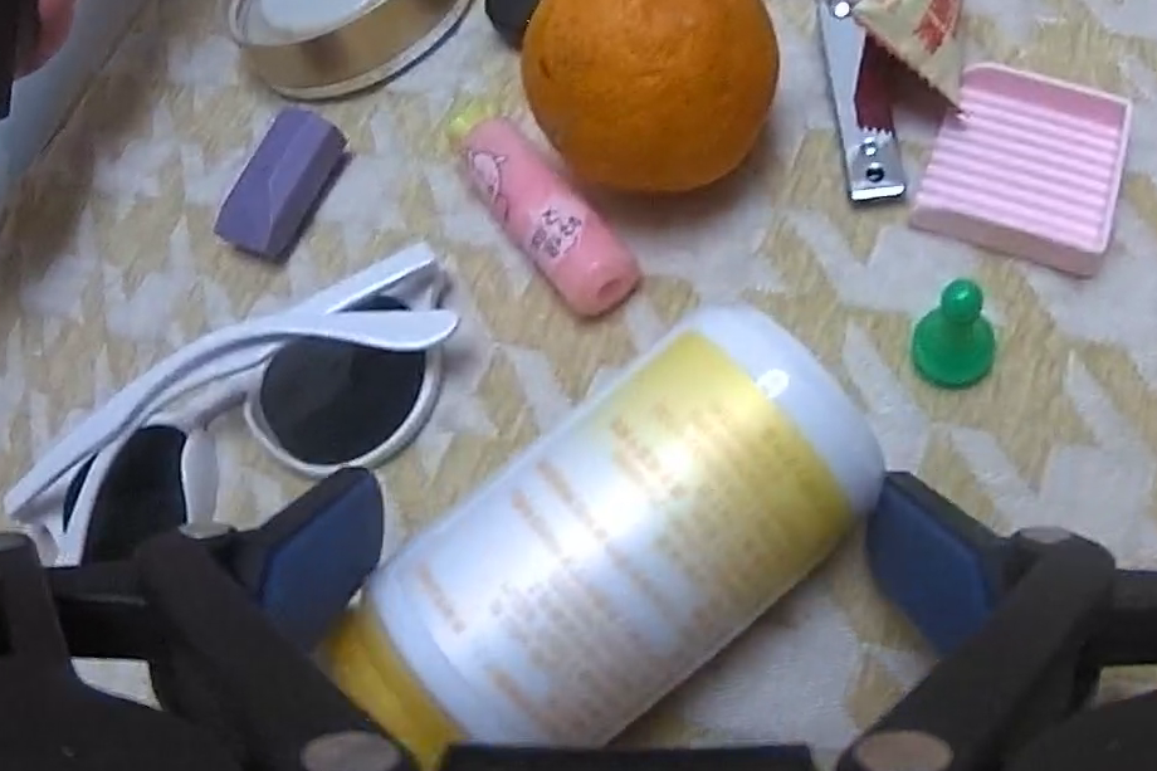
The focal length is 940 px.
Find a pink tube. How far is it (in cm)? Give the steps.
Position in the image: (513, 180)
Edges: (509, 235), (567, 184)
Size in pixels = √((567 - 509)² + (235 - 184)²) = 77 px
Real size ≈ 1.7 cm
Depth = focal length × real size / size in pixels = 940 × 1.7 / 77 = 20.8 cm
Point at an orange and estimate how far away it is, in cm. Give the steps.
Position in the image: (647, 44)
Edges: (522, 67), (777, 67)
Size in pixels = 777 - 522 = 255 px
Real size ≈ 5.1 cm
Depth = focal length × real size / size in pixels = 940 × 5.1 / 255 = 18.8 cm
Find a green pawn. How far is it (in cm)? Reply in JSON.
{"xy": [953, 345], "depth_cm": 16.8}
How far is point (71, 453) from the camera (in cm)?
18.3
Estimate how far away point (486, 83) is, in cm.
24.2
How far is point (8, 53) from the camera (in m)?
0.205
